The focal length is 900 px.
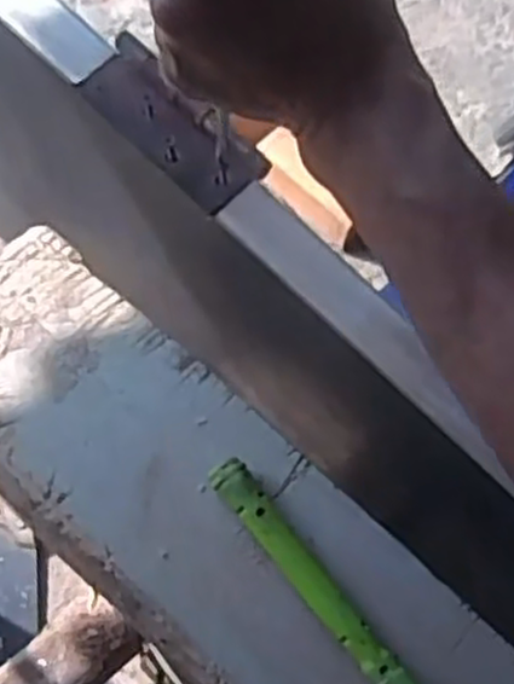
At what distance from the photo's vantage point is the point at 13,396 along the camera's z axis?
0.53m

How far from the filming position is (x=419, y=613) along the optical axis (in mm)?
507

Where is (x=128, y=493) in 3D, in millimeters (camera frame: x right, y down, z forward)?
(-74, 88, 511)

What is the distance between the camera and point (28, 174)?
69.9 centimetres

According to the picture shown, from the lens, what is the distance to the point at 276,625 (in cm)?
49.5

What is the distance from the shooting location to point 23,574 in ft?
3.79

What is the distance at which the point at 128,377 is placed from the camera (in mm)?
547

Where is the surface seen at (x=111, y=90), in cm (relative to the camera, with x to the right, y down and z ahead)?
(-7.8, -12.8, 51.7)

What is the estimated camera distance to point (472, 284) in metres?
0.35

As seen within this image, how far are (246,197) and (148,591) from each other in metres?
0.22

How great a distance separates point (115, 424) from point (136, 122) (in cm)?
16.3

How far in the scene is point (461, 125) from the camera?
157.1cm

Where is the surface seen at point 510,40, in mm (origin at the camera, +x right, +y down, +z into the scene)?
(420, -480, 1649)

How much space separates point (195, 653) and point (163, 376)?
0.552 ft

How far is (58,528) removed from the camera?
504 mm
